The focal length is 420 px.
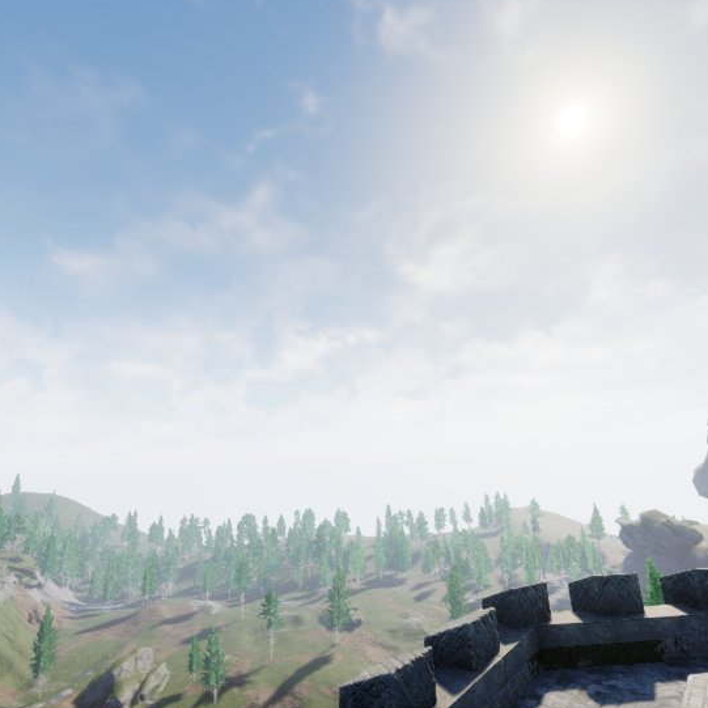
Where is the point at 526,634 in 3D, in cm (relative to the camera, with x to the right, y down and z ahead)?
(439, 720, 1040)

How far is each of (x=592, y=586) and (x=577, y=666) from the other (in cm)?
206

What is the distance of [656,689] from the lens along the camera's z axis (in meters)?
9.54

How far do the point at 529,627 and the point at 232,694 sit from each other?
74.2 m

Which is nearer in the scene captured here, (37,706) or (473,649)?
(473,649)

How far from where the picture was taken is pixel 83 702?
6145cm

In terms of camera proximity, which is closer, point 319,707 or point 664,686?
point 664,686

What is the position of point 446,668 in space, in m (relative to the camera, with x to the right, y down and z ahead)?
(2.00, 6.83, 8.75)

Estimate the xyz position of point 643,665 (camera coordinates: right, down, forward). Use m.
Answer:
(7.55, 8.21, 10.67)

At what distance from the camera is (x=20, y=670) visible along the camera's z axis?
70.7m

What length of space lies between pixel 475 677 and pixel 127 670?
8238 centimetres

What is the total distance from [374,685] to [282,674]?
81.1 metres

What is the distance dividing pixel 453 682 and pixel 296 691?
7509 cm

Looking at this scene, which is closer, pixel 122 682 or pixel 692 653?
pixel 692 653

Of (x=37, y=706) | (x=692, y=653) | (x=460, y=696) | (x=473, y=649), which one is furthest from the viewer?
(x=37, y=706)

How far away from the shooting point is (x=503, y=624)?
11.1 metres

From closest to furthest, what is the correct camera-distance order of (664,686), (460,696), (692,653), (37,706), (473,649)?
(460,696), (473,649), (664,686), (692,653), (37,706)

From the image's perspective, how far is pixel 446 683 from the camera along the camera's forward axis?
810cm

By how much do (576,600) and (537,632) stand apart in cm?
242

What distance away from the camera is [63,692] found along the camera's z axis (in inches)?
2513

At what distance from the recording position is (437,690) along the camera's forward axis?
7870mm

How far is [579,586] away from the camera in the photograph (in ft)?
40.2

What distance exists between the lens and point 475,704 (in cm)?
795
